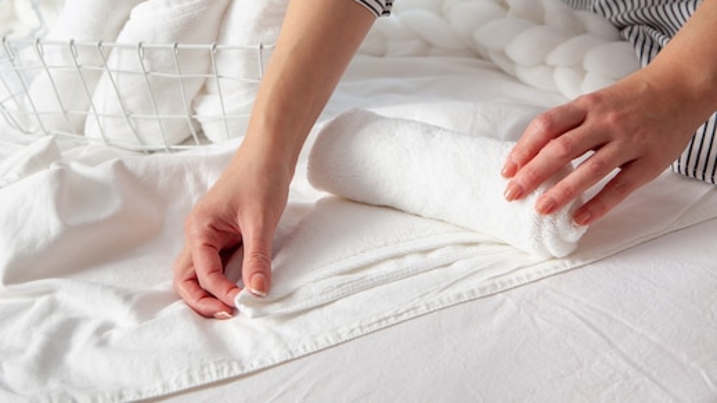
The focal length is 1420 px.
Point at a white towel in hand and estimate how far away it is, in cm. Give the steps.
Location: (435, 179)
Endpoints: (319, 137), (582, 231)
Span in the image = √((582 - 319)² + (231 - 137)²) = 279 px
Actual span ≈ 23.4 cm
Distance = focal length · actual span / span in the image = 1420 · 23.4 / 279 = 119.1 cm
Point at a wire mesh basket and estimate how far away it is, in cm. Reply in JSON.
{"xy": [107, 76], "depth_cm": 144.3}
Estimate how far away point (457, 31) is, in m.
1.572
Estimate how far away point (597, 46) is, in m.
1.454
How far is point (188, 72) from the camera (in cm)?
142.7
